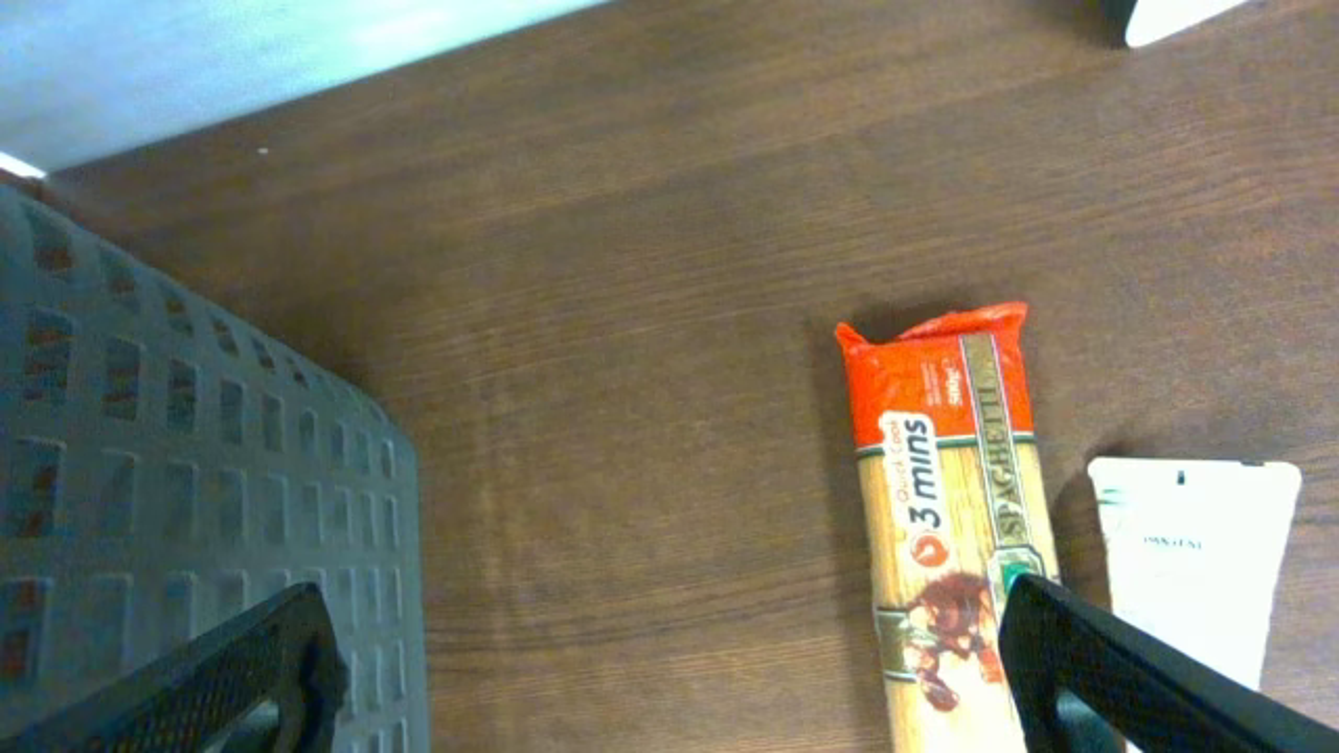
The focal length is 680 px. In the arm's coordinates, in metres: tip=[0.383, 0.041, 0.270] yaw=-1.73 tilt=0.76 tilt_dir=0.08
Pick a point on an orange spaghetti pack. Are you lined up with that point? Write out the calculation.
Orange spaghetti pack: pixel (942, 408)
Where the gripper would land if it went straight down: (784, 586)
Gap right in the image ≈ 0.080 m
Gap up in the image ≈ 0.084 m
Image right, in the arm's axes = (cos(yaw), sin(yaw)) = (cos(-1.73), sin(-1.73)) = (-0.159, -0.987)
Image up, in the arm's axes = (-sin(yaw), cos(yaw)) = (0.987, -0.159)
Move = gap right * image right + gap up * image up = 0.080 * (-0.159, -0.987) + 0.084 * (0.987, -0.159) = (0.070, -0.092) m
Target = tip + move = (0.383, 0.041) + (0.070, -0.092) = (0.453, -0.051) m
Length of the move = sqrt(0.070^2 + (-0.092)^2) = 0.116 m
Lined up (within 0.02 m)? 0.116 >= 0.02, so no
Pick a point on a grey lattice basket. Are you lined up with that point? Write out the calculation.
Grey lattice basket: pixel (212, 471)
Where the gripper would land if it went straight down: (784, 586)
Gap right in the image ≈ -0.182 m
Gap up in the image ≈ 0.038 m
Image right, in the arm's axes = (cos(yaw), sin(yaw)) = (cos(-1.73), sin(-1.73)) = (-0.159, -0.987)
Image up, in the arm's axes = (-sin(yaw), cos(yaw)) = (0.987, -0.159)
Move = gap right * image right + gap up * image up = -0.182 * (-0.159, -0.987) + 0.038 * (0.987, -0.159) = (0.066, 0.174) m
Target = tip + move = (0.383, 0.041) + (0.066, 0.174) = (0.449, 0.215) m
Length of the move = sqrt(0.066^2 + 0.174^2) = 0.186 m
Lined up (within 0.02 m)? 0.186 >= 0.02, so no
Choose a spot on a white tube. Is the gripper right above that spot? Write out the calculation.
White tube: pixel (1197, 513)
Where the gripper would land if it went straight down: (784, 586)
Gap right in the image ≈ 0.182 m
Gap up in the image ≈ 0.033 m
Image right, in the arm's axes = (cos(yaw), sin(yaw)) = (cos(-1.73), sin(-1.73)) = (-0.159, -0.987)
Image up, in the arm's axes = (-sin(yaw), cos(yaw)) = (0.987, -0.159)
Move = gap right * image right + gap up * image up = 0.182 * (-0.159, -0.987) + 0.033 * (0.987, -0.159) = (0.004, -0.185) m
Target = tip + move = (0.383, 0.041) + (0.004, -0.185) = (0.387, -0.144) m
Length of the move = sqrt(0.004^2 + (-0.185)^2) = 0.185 m
Lined up (within 0.02 m)? 0.185 >= 0.02, so no
